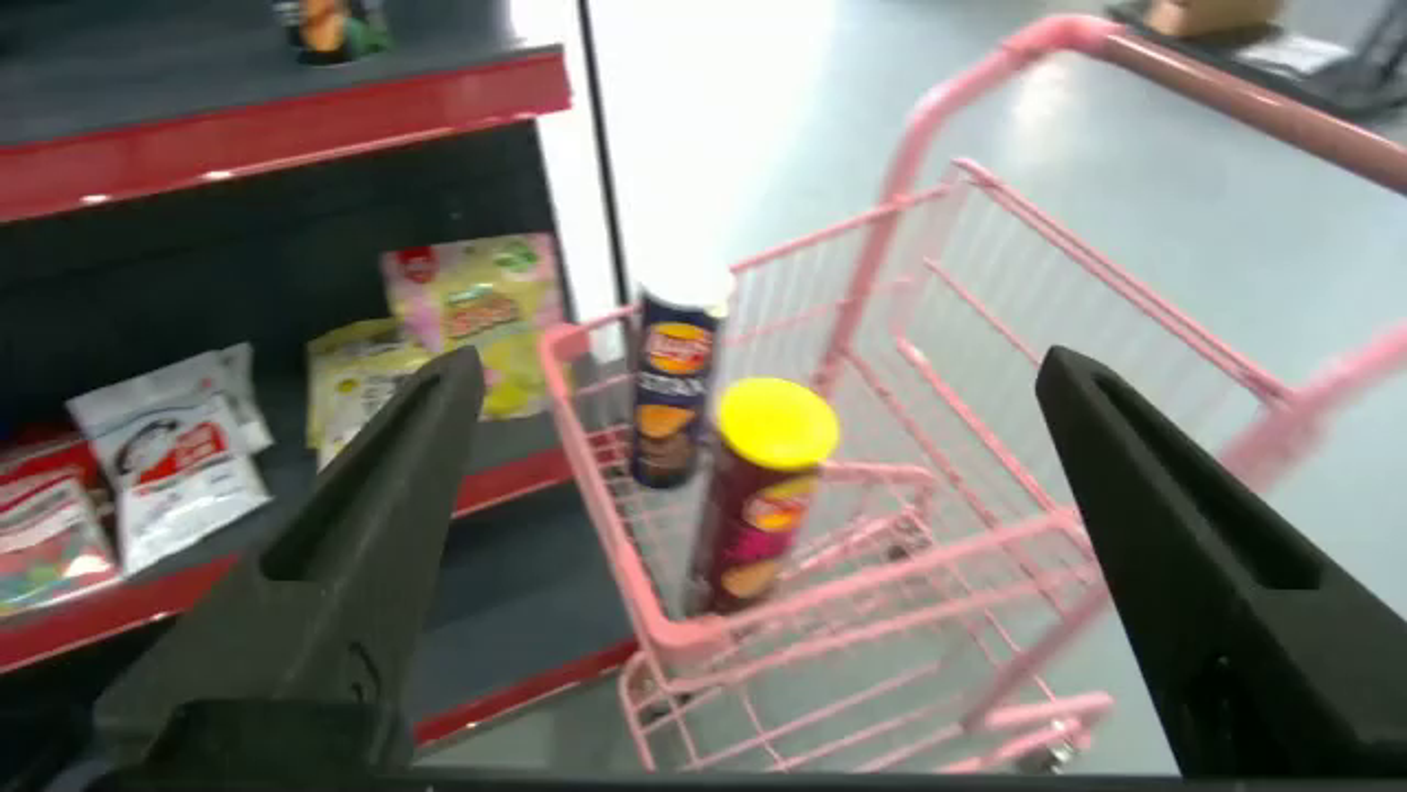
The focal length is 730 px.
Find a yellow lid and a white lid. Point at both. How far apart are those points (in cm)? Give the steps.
Yellow lid: at (777, 419), depth ≈ 41.3 cm
White lid: at (687, 287), depth ≈ 51.4 cm
Gap across the image ≈ 10.5 cm
Depth gap = 51.4 - 41.3 = 10.1 cm
Straight-line distance = sqrt(gap across the image^2 + depth gap^2) = sqrt(10.5^2 + 10.1^2) = 14.6 cm
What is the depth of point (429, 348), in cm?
76.5
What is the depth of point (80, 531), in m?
0.72
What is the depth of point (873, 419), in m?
1.52
